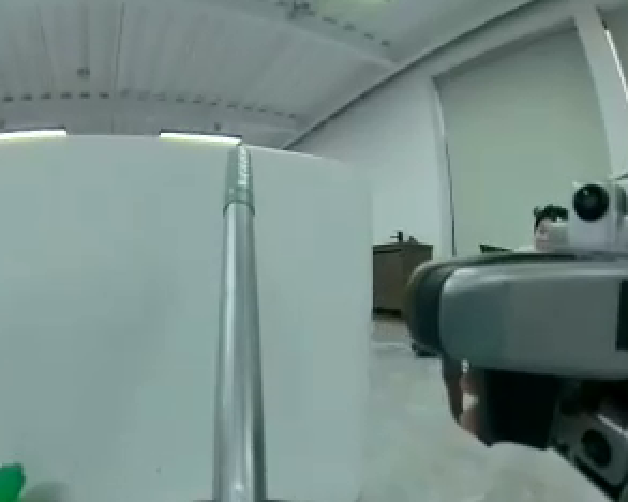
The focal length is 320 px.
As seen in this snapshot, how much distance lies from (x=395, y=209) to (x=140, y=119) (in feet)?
11.008

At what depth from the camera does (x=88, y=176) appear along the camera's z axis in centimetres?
30.4

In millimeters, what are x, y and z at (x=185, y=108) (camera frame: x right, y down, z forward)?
(-1596, -1971, 4148)

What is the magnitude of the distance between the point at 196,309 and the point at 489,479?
2.240ft

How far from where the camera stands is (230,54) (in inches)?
132.80

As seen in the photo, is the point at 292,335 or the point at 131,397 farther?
the point at 292,335

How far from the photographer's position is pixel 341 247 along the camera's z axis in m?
0.483

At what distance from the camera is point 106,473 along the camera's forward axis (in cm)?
26.4

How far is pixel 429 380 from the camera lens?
1255 mm

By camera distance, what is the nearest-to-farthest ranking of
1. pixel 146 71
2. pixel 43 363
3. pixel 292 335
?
pixel 43 363
pixel 292 335
pixel 146 71

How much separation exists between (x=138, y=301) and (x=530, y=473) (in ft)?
2.760

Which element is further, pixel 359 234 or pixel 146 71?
pixel 146 71

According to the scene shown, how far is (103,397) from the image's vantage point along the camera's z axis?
0.920 ft

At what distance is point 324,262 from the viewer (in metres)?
0.463

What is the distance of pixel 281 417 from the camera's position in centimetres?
40.5

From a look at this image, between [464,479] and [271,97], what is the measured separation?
4.605 metres

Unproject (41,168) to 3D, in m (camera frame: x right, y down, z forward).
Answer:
(-0.273, -0.107, 0.275)

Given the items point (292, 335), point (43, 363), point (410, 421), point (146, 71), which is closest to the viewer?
point (43, 363)

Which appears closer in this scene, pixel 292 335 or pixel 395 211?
pixel 292 335

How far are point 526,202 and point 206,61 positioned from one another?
133.51 inches

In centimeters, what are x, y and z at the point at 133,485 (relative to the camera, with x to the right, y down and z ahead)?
(-21.2, 27.7, 27.9)

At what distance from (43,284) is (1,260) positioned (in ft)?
0.176

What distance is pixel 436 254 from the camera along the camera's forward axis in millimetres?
3421
